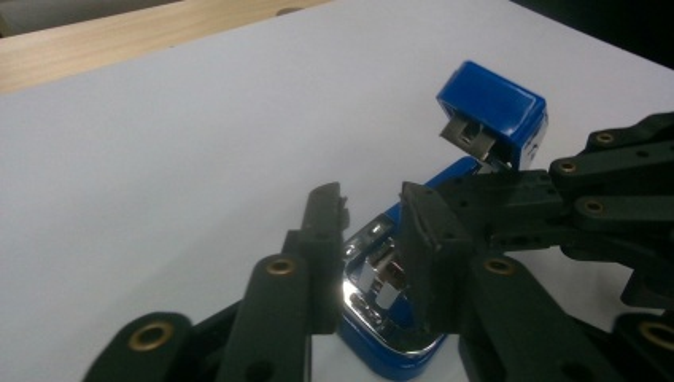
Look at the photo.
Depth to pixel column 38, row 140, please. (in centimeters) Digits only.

17.6

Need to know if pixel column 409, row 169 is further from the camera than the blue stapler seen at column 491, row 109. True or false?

True.

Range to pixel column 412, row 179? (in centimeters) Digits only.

20.3

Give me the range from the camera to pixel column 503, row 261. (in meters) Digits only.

0.068

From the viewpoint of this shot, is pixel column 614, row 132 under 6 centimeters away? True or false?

False.

